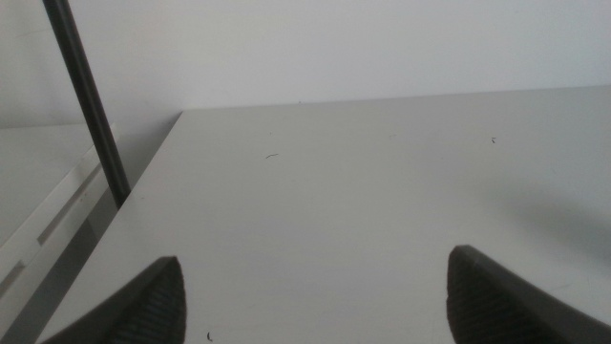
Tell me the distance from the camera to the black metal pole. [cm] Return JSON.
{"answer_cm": 37.0}
